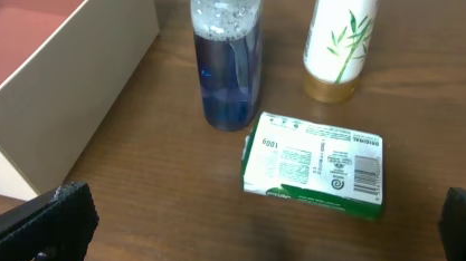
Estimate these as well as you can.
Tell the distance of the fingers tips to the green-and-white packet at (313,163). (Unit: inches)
5.6
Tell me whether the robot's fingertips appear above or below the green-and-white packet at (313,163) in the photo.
below
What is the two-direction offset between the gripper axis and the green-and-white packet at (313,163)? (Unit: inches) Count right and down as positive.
1.3, 2.9
